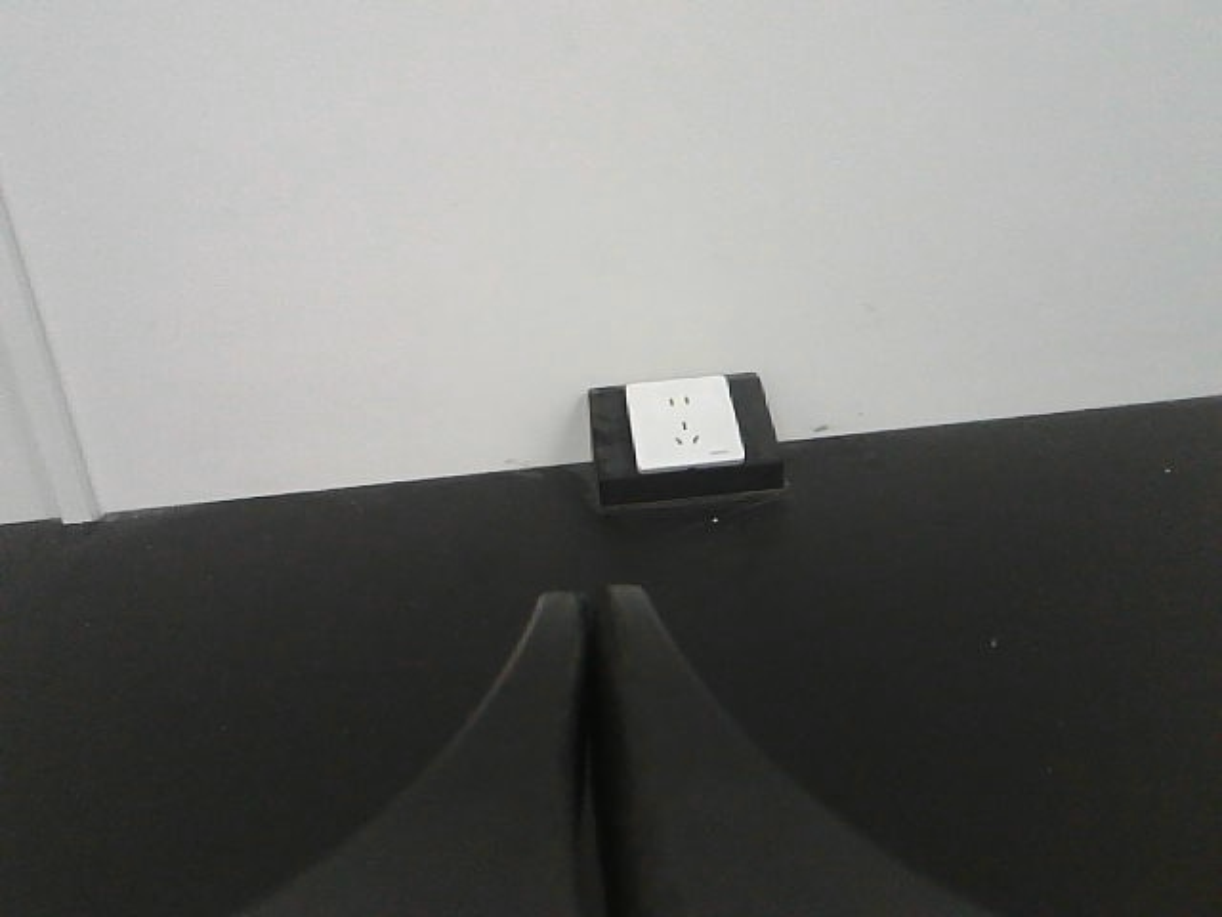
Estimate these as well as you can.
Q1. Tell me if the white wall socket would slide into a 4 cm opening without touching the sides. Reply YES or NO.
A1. NO

